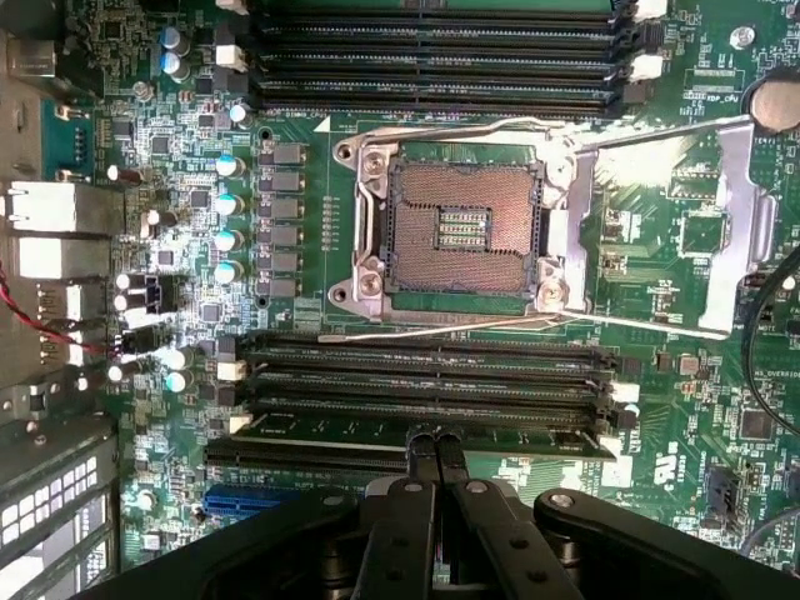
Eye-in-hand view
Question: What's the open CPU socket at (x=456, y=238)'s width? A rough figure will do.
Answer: about 6 cm

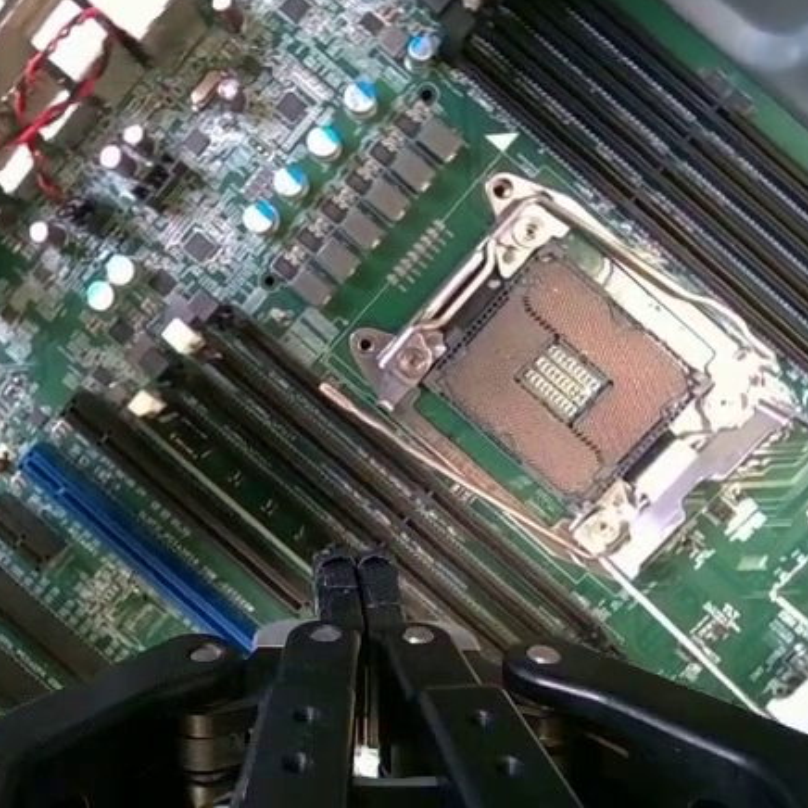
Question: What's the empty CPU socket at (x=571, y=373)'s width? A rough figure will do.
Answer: about 6 cm

